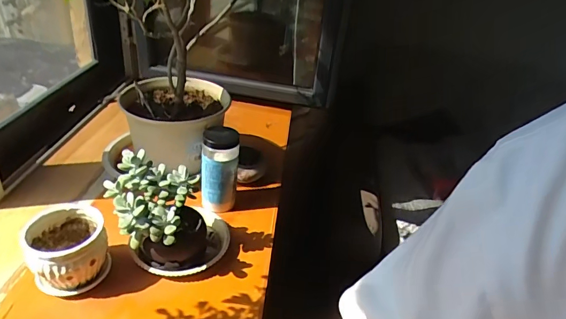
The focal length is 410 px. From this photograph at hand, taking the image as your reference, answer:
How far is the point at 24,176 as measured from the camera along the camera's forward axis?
766mm

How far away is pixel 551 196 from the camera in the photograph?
7.67 inches

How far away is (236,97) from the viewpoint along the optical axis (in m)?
1.072

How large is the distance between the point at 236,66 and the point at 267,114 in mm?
270

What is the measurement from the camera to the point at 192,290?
0.590m

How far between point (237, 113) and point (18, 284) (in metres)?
0.601

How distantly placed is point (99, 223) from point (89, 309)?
11.6 cm

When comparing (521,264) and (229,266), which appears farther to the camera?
(229,266)

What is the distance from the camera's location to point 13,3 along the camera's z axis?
1140mm

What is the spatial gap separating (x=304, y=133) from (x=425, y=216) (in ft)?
1.999

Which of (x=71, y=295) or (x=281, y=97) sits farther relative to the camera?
(x=281, y=97)

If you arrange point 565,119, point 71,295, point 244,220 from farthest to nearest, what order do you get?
point 244,220 > point 71,295 > point 565,119

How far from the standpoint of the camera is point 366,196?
4.323 feet

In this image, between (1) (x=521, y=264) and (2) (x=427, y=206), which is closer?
(1) (x=521, y=264)

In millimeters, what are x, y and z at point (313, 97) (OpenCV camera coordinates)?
(79, -159, 1046)

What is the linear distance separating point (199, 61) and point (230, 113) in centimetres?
28.5

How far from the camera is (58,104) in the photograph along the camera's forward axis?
934mm

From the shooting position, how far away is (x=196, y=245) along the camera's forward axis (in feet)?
2.038

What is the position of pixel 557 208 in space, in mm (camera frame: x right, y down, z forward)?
(130, 23, 192)

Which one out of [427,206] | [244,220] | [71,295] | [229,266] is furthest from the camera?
[427,206]

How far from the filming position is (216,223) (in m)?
0.692

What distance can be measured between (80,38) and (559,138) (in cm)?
117.6

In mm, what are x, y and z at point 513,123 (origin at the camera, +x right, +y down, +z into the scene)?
(1178, -185, 2076)
